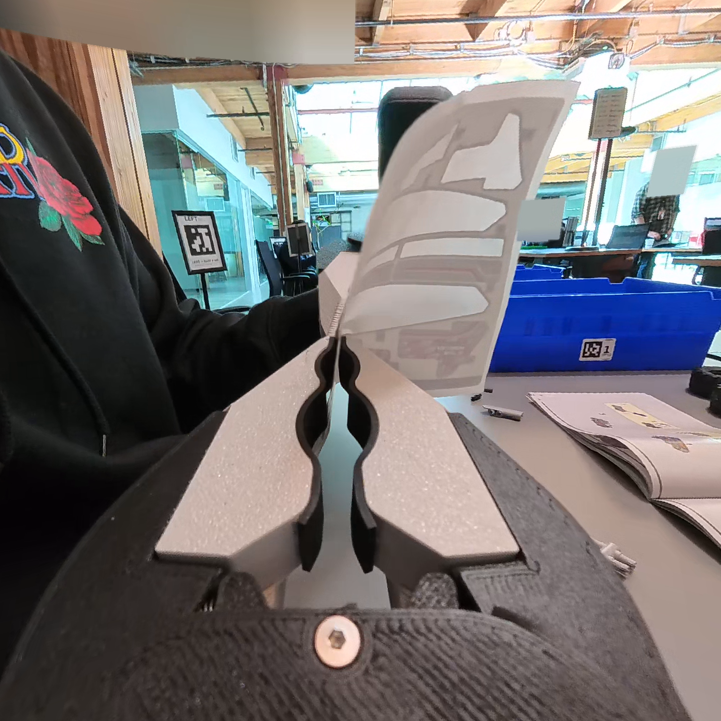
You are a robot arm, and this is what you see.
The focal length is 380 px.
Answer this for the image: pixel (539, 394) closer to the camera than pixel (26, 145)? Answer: No.
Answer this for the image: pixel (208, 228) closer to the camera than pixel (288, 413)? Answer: No.
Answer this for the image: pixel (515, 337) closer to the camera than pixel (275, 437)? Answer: No.
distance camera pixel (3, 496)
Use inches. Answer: 5.5 in.
